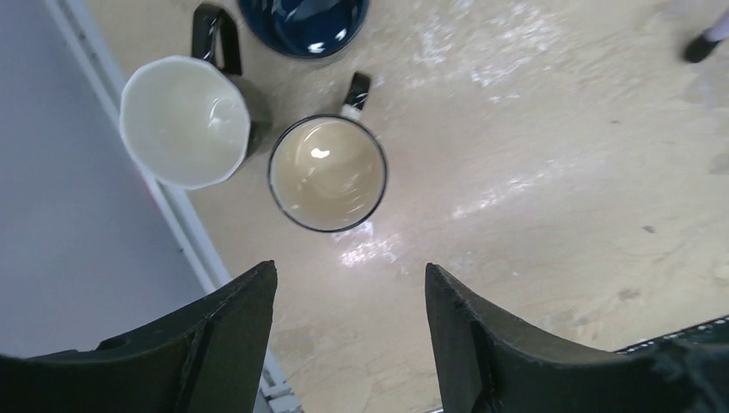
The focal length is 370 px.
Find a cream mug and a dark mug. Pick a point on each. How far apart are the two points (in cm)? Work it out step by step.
Cream mug: pixel (327, 165), depth ≈ 34.6 cm
Dark mug: pixel (307, 29), depth ≈ 31.8 cm
Gap across the image ≈ 11.5 cm
Depth gap = 34.6 − 31.8 = 2.8 cm
Straight-line distance = √(gap across the image² + depth gap²) = √(11.5² + 2.8²) = 11.8 cm
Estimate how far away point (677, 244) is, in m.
0.395
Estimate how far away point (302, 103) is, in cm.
34.2
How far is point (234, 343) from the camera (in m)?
0.100
